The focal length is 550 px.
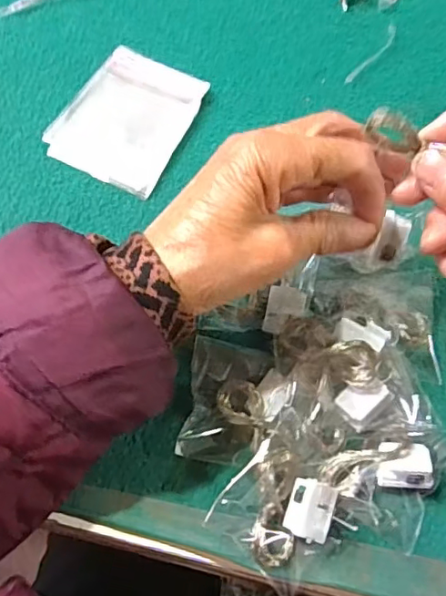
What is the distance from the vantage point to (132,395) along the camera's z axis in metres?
0.23

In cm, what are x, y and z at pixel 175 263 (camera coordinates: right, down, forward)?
(-2.0, -1.4, 22.9)

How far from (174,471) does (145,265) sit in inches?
4.69

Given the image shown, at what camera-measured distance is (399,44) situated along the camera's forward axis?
16.21 inches

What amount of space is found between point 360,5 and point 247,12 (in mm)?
85

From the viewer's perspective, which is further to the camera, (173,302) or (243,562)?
(243,562)

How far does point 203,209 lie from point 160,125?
0.533 feet

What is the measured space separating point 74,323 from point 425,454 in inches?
7.41

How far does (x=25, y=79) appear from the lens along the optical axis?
0.38 m

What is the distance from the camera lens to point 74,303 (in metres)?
0.22

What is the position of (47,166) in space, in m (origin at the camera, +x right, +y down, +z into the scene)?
(-0.112, -0.084, 0.350)

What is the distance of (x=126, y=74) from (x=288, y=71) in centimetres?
11.4

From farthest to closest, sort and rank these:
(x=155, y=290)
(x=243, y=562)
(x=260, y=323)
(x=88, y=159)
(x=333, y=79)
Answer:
(x=333, y=79) > (x=88, y=159) > (x=260, y=323) > (x=243, y=562) > (x=155, y=290)

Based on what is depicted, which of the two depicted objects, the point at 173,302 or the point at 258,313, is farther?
the point at 258,313

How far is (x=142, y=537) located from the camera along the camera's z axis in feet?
0.91

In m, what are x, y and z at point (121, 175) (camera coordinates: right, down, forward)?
(-0.065, -0.078, 0.352)

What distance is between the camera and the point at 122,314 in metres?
0.22

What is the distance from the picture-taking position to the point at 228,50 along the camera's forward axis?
15.71 inches

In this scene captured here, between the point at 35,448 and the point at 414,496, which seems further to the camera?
the point at 414,496

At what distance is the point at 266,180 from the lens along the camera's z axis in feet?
0.75

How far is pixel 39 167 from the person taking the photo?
349 mm

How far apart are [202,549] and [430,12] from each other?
1.337ft

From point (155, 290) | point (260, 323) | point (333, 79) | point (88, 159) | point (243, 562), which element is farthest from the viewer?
point (333, 79)
